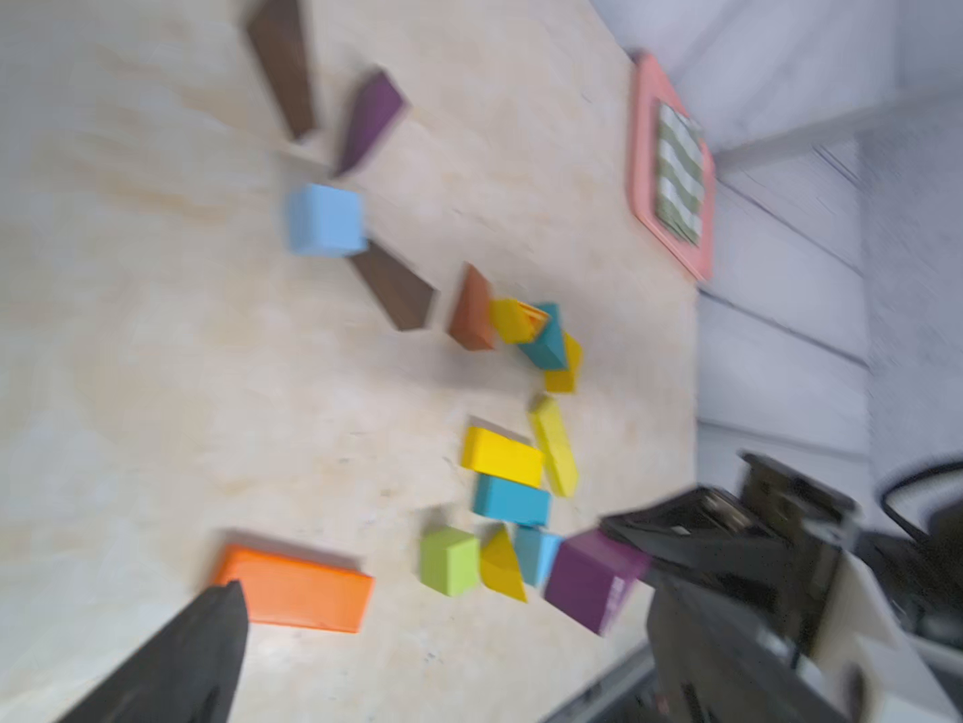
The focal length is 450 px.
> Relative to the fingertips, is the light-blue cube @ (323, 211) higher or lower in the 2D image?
higher
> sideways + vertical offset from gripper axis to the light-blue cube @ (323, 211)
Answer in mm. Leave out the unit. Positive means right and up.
(-59, 38)
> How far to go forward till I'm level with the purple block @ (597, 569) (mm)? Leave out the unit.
65
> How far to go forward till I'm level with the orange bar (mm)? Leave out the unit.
92
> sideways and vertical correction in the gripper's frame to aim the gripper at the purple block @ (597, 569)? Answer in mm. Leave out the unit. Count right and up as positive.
(66, -74)
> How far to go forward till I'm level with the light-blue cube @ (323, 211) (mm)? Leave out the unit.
177
